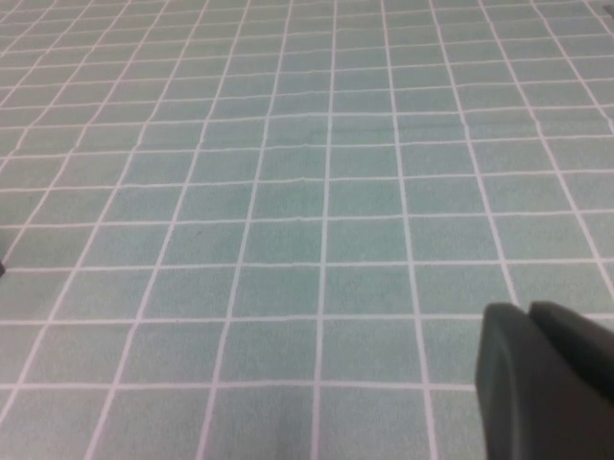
From where the picture was taken, the spot at pixel (162,325) is about 30.2 cm away.
The depth of the spot at pixel (484,203) is 35.7 cm.
Out of the spot at pixel (194,427) and the spot at pixel (531,126), the one further from the camera is the spot at pixel (531,126).
The camera sees the spot at pixel (252,296) at a depth of 31.2 cm.
